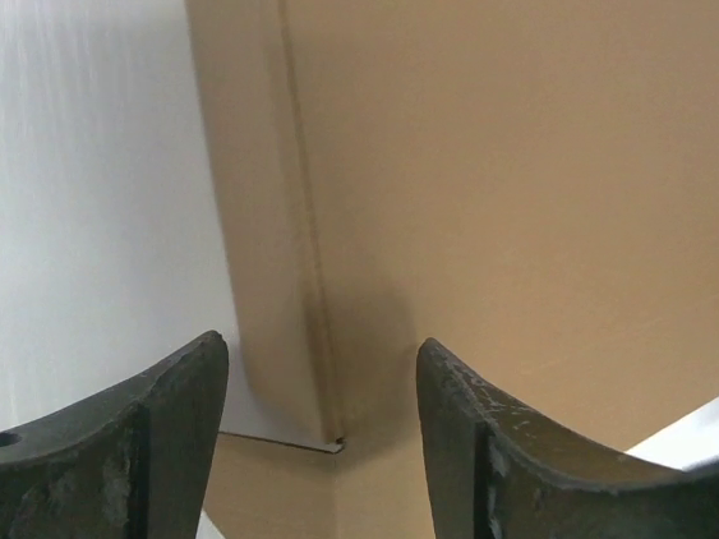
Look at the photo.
(1) At what distance from the camera does pixel (24, 402) appear? In metres, please.
Solution: Around 0.158 metres
(2) Give me the range from the camera to pixel (351, 358). In metres, please.
Solution: Around 0.142 metres
(3) Tell me how far into the scene pixel (75, 288) sits, measured from the camera. In metres, please.
Solution: Around 0.162 metres
(4) How much distance separates the camera from pixel (468, 8)? In metres, please.
Solution: Around 0.154 metres
(5) Please report the distance between the lens and pixel (272, 466). In metres, please.
Solution: Around 0.158 metres
(6) Tell me the distance from the camera to pixel (167, 197). In metres, please.
Solution: Around 0.173 metres
(7) please estimate depth for pixel (280, 307)
In metres, please.
Solution: Around 0.145 metres
